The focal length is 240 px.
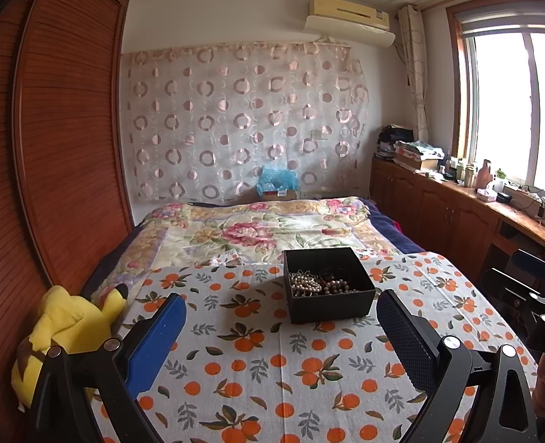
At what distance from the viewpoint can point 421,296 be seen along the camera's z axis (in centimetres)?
36.4

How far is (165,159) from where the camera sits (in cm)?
199.4

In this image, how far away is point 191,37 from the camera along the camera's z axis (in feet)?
5.208

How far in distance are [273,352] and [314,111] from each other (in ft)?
6.963

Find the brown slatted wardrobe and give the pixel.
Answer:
(66, 138)

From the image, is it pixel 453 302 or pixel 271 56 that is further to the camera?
pixel 271 56

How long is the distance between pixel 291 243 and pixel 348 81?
1.745 meters

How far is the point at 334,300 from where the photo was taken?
316 mm

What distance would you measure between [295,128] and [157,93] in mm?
1325

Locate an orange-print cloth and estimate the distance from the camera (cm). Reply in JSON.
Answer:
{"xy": [282, 369], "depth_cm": 26.2}

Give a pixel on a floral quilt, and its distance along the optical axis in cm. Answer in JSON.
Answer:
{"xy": [263, 231], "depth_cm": 125.2}

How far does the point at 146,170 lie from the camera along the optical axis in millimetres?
2000

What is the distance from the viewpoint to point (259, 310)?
0.363 metres

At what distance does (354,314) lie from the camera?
13.14 inches

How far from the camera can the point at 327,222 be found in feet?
4.418

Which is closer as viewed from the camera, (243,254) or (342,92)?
(243,254)

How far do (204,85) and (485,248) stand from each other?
2439 mm

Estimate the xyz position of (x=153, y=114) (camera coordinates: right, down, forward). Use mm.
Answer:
(-1091, -972, 1806)

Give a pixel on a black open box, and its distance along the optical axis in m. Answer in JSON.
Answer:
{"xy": [330, 287], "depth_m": 0.378}

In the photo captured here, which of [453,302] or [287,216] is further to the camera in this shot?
[287,216]

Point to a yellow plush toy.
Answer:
[66, 331]

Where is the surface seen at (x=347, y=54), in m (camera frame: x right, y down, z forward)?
(0.701, -1.613, 1.777)

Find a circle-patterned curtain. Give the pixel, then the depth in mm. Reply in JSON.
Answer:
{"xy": [244, 127], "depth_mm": 1997}
